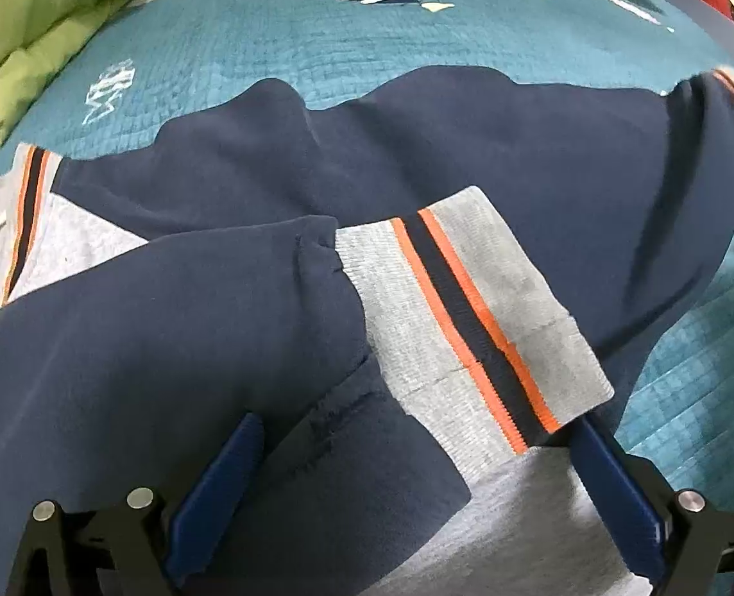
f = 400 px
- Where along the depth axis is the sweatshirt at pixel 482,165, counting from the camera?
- 6.1 in.
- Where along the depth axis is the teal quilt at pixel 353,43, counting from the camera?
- 8.9 in.
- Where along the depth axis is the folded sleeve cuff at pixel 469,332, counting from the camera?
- 4.4 in.
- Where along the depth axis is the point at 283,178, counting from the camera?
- 5.7 in.
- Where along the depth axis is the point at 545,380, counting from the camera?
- 4.0 in.
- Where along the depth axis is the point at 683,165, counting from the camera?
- 6.3 in.
